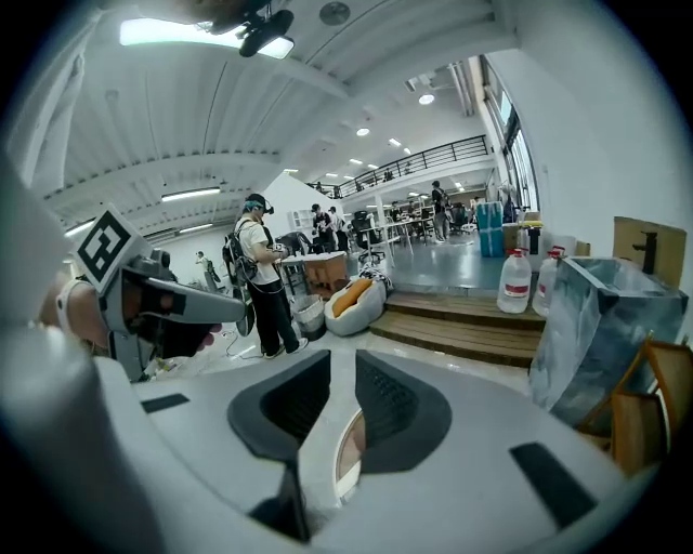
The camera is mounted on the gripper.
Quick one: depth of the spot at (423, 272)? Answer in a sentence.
Seen from the camera, the spot at (423, 272) lies at a depth of 2.19 metres.
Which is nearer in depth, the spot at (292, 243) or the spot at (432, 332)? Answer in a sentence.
In this photo, of the spot at (292, 243) and the spot at (432, 332), the one closer to the camera is the spot at (432, 332).
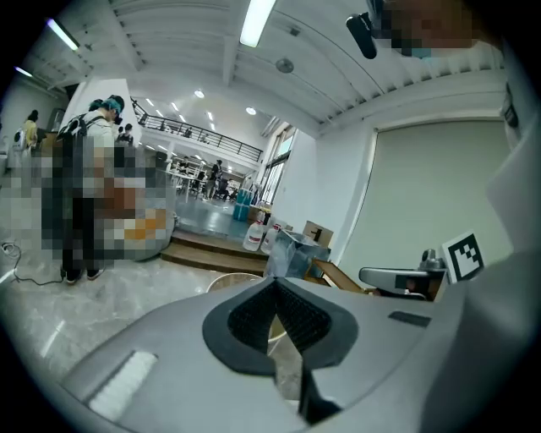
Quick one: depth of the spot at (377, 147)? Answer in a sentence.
Seen from the camera, the spot at (377, 147) lies at a depth of 1.30 metres.
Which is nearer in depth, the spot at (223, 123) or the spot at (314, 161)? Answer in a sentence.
In this photo, of the spot at (223, 123) and the spot at (314, 161), the one closer to the camera is the spot at (314, 161).
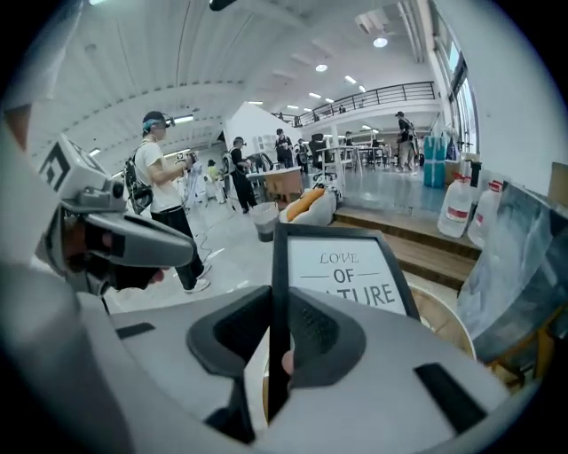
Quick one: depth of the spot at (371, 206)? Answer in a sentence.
Seen from the camera, the spot at (371, 206) lies at a depth of 1.50 metres.
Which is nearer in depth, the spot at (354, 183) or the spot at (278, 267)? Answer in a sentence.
In this photo, of the spot at (354, 183) and the spot at (278, 267), the one closer to the camera is the spot at (278, 267).
